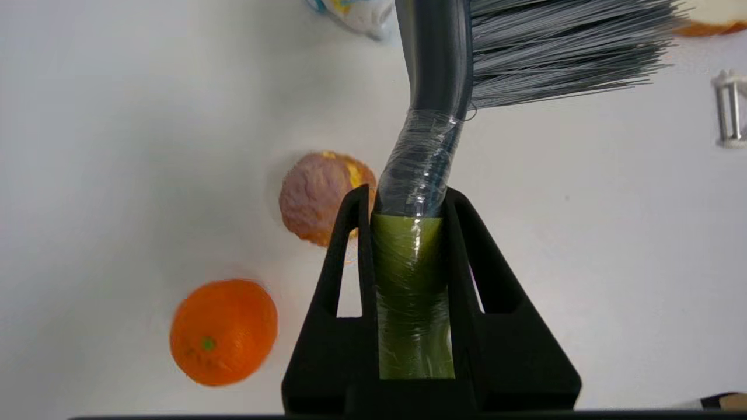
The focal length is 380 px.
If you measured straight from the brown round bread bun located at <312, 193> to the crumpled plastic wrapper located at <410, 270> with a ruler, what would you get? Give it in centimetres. Roughly 17.6 cm
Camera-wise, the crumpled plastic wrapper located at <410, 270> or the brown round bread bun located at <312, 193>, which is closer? The crumpled plastic wrapper
